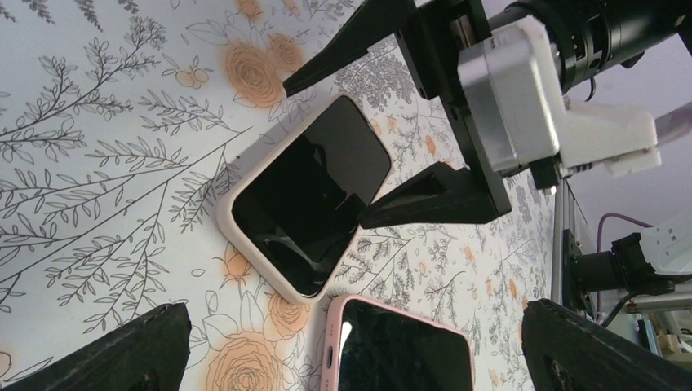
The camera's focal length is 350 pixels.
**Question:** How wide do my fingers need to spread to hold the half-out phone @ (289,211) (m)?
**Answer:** 0.075 m

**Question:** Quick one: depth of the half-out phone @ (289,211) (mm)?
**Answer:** 197 mm

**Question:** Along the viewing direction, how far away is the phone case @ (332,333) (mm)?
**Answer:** 195 mm

